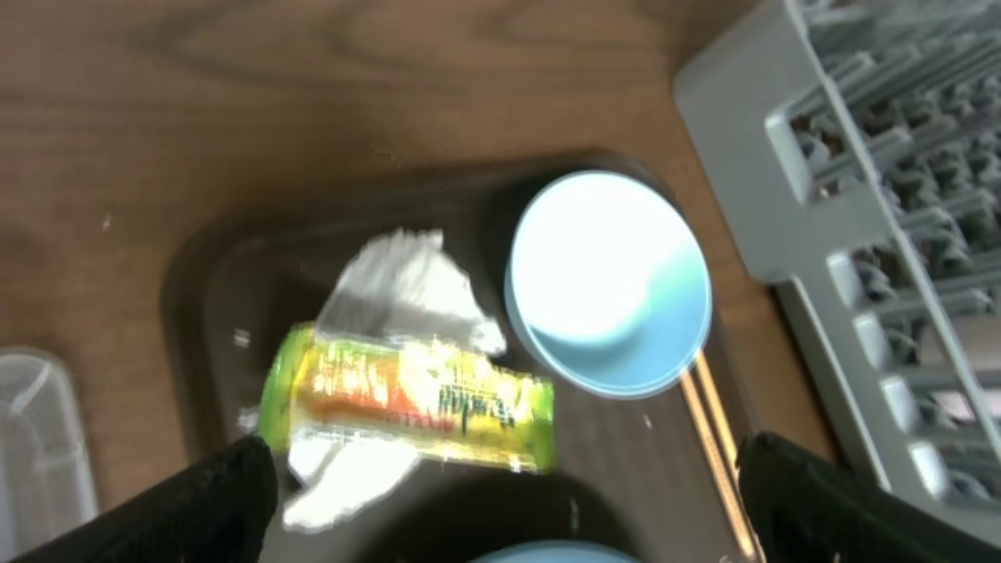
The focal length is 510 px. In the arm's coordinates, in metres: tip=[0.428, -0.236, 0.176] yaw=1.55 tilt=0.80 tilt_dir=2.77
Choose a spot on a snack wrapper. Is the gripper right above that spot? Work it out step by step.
Snack wrapper: at (415, 391)
Spot straight below the gripper: (392, 443)
Gap right in the image ~ 0.011 m
Gap up in the image ~ 0.023 m
Image right, in the arm's axes = (cos(yaw), sin(yaw)) = (cos(1.55), sin(1.55)) = (0.021, 1.000)
Image up, in the arm's axes = (-sin(yaw), cos(yaw)) = (-1.000, 0.021)
Move = gap right * image right + gap up * image up = 0.011 * (0.021, 1.000) + 0.023 * (-1.000, 0.021) = (-0.023, 0.011) m
Goal = tip + move = (0.428, -0.236) + (-0.023, 0.011) = (0.405, -0.225) m
Distance to move = sqrt((-0.023)**2 + 0.011**2) = 0.025 m
Lined up (within 0.02 m)? 0.025 >= 0.02, so no
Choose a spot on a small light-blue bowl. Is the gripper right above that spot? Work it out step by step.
Small light-blue bowl: at (606, 280)
Spot straight below the gripper: (392, 443)
Gap right in the image ~ 0.130 m
Gap up in the image ~ 0.097 m
Image right, in the arm's axes = (cos(yaw), sin(yaw)) = (cos(1.55), sin(1.55)) = (0.021, 1.000)
Image up, in the arm's axes = (-sin(yaw), cos(yaw)) = (-1.000, 0.021)
Move = gap right * image right + gap up * image up = 0.130 * (0.021, 1.000) + 0.097 * (-1.000, 0.021) = (-0.094, 0.132) m
Goal = tip + move = (0.428, -0.236) + (-0.094, 0.132) = (0.334, -0.104) m
Distance to move = sqrt((-0.094)**2 + 0.132**2) = 0.162 m
Lined up (within 0.02 m)? 0.162 >= 0.02, so no
